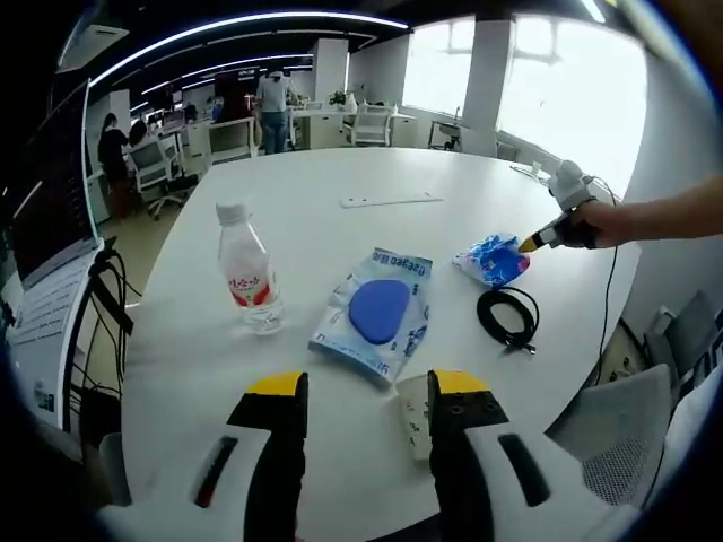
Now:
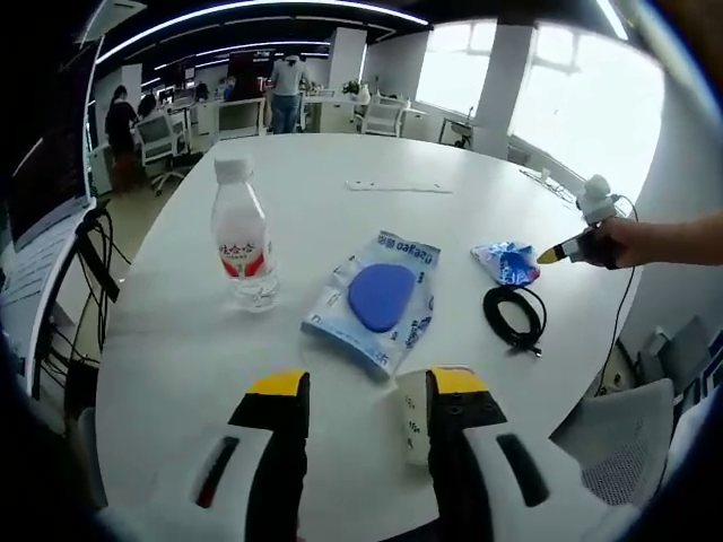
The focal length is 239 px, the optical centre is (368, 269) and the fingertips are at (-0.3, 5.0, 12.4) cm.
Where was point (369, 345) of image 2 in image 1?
[371, 357]
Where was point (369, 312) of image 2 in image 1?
[369, 326]
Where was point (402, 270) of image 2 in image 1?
[397, 284]
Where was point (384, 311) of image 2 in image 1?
[383, 324]
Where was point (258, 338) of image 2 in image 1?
[269, 358]
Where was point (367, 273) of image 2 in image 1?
[365, 290]
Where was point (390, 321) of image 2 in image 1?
[389, 333]
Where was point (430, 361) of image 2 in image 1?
[428, 367]
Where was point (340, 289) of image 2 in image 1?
[341, 308]
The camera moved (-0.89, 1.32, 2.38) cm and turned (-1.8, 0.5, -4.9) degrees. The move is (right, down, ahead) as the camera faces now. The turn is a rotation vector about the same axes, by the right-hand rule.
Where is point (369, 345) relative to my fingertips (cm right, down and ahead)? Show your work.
Same point in image 1: (371, 357)
Lens distortion: small
Corrected for the turn = (371, 357) rotated by (1.8, -0.5, 4.9) degrees = (362, 348)
Shift in x = 362 - 369 = -7 px, too small to triangulate
Depth ≈ 23.8 cm
Right of the camera ≈ 0.1 cm
Down from the camera ≈ 7.9 cm
From the fingertips = (right, down, depth) - fingertips = (0.1, 7.9, 23.8) - (-0.3, 5.0, 12.4) = (0.4, 2.9, 11.4) cm
Would the fingertips close on that exact spot? no
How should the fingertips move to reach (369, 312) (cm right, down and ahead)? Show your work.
Same point in image 1: (369, 326)
Lens distortion: small
Corrected for the turn = (369, 326) rotated by (1.8, -0.5, 4.9) degrees = (362, 318)
Shift in x = 362 - 369 = -7 px, too small to triangulate
Depth ≈ 26.7 cm
Right of the camera = (x - centre x) × depth / focal length = (369 - 368) × 26.7 / 239 = 0.1 cm
Down from the camera = (y - centre y) × depth / focal length = (312 - 269) × 26.7 / 239 = 4.8 cm
From the fingertips = (right, down, depth) - fingertips = (0.1, 4.8, 26.7) - (-0.3, 5.0, 12.4) = (0.4, -0.2, 14.3) cm
Would the fingertips close on that exact spot? no
